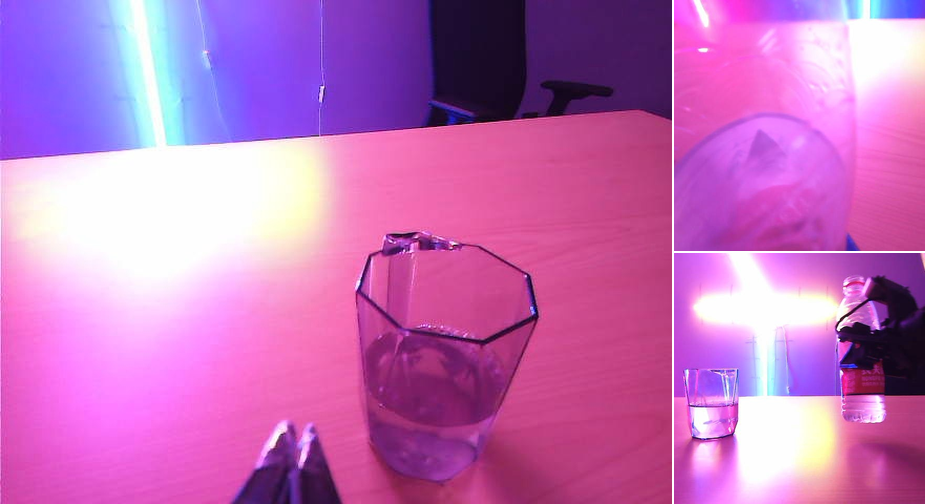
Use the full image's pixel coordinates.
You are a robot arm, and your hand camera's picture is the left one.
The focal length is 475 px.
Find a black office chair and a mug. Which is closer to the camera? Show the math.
Black office chair: pixel (477, 58), depth ≈ 163.9 cm
Mug: pixel (446, 356), depth ≈ 18.8 cm
Depths: 18.8 < 163.9
Answer: mug
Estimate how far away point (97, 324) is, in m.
0.347
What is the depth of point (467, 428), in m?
0.218
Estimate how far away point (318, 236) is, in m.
0.464
